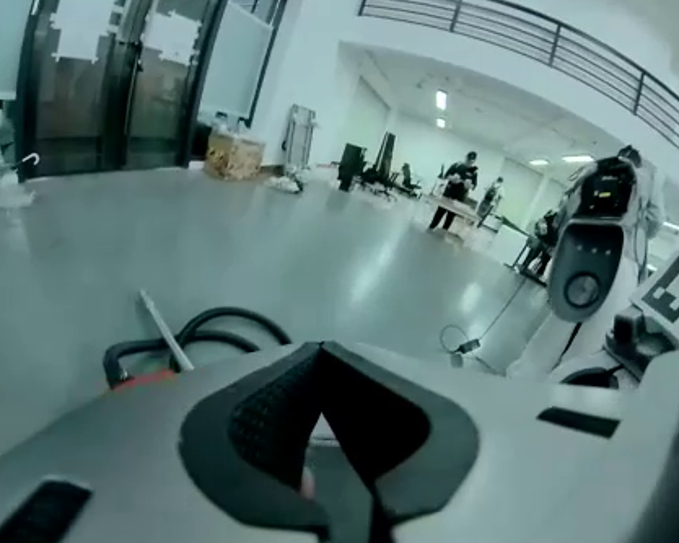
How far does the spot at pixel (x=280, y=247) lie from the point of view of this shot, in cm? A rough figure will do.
Around 174 centimetres

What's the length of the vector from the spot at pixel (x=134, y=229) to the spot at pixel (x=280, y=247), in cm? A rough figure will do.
Around 99 centimetres

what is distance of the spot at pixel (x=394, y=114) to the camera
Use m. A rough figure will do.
Around 6.74 metres

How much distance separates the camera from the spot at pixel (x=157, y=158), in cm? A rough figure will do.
Around 198 centimetres

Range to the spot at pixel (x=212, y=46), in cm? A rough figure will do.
Around 166 centimetres

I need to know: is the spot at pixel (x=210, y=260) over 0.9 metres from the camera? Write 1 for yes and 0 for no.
1

